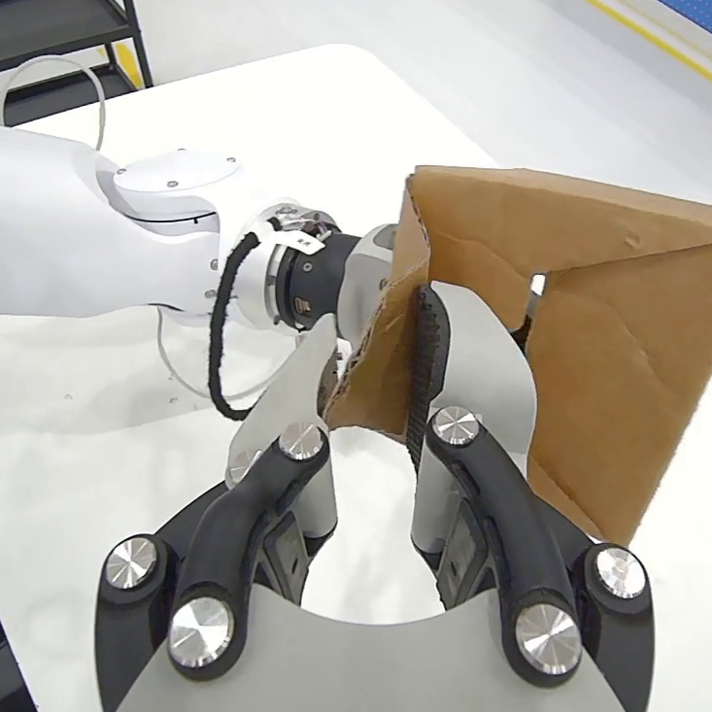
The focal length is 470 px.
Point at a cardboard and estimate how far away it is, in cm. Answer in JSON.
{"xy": [648, 280], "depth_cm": 11.0}
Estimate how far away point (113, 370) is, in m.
0.365
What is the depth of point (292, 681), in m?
0.055
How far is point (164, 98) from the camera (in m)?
0.537
